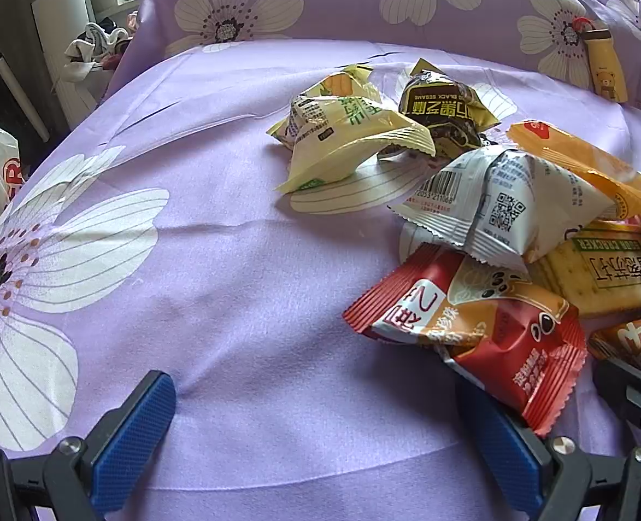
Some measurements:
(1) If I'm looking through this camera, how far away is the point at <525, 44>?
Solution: Approximately 391 millimetres
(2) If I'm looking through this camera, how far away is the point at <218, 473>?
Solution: Approximately 82 millimetres
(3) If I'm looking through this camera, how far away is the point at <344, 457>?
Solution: Approximately 87 millimetres
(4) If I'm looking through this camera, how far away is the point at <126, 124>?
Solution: Approximately 224 millimetres
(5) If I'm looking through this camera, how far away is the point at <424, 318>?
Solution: Approximately 106 millimetres
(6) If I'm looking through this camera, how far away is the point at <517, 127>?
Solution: Approximately 121 millimetres
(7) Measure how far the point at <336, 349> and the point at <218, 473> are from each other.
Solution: Approximately 57 millimetres
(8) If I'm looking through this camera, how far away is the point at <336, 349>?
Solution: Approximately 112 millimetres
